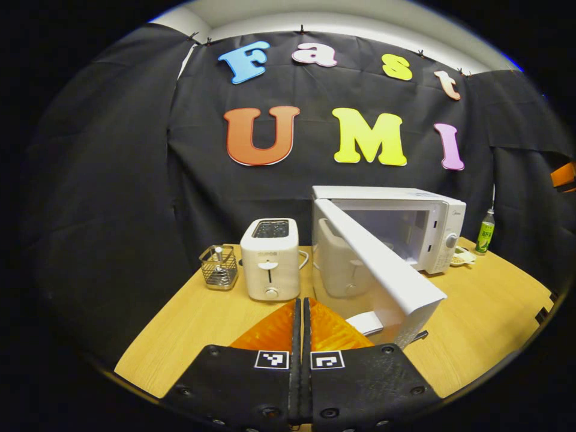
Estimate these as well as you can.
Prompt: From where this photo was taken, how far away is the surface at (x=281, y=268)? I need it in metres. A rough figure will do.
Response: 0.39 metres, roughly.

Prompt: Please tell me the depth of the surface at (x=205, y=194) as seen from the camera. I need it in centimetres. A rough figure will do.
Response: I'd estimate 78 centimetres.

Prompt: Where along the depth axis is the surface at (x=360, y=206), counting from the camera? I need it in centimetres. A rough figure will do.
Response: It's about 41 centimetres away.

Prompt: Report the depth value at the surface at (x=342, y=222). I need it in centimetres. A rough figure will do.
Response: Roughly 24 centimetres from the viewpoint.

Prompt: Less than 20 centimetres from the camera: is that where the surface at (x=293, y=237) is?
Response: No

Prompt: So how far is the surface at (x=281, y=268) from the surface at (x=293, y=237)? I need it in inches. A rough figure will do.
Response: Best guess: 3 inches.

